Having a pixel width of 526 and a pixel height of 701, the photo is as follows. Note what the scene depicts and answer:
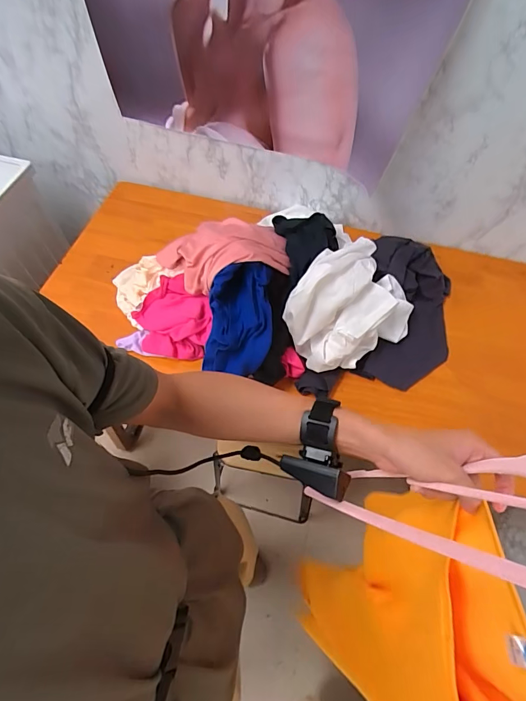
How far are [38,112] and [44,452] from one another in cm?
116.4

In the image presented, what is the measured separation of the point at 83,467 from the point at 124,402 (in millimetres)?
88

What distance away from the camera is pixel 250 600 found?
1.254 meters

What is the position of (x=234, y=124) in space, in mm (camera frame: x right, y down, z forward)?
(-65, -512, 892)

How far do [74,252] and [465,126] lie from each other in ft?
2.989

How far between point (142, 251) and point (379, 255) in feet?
1.902

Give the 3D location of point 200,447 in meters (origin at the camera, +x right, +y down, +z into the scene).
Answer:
(-0.169, 0.262, 1.077)

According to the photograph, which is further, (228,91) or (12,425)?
(228,91)

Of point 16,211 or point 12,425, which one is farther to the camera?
point 16,211

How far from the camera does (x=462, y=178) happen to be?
82.8cm

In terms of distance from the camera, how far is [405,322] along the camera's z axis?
2.739 ft

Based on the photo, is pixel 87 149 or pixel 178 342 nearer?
pixel 178 342

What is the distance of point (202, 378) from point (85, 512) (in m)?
0.209

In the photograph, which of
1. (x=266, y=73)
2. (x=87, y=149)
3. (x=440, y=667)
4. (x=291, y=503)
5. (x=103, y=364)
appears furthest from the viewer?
(x=291, y=503)

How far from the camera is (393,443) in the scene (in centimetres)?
36.6

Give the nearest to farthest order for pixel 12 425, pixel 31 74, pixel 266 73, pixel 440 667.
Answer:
1. pixel 12 425
2. pixel 440 667
3. pixel 266 73
4. pixel 31 74

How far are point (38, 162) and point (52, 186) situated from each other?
73 mm

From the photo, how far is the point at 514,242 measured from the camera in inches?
36.76

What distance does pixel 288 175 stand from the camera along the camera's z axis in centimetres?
95.0

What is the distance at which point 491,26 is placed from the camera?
1.970 feet

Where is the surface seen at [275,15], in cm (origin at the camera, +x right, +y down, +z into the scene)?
(2.0, -53.7, 63.1)

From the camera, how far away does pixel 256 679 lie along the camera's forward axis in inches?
45.14

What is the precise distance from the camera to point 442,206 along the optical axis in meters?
0.903
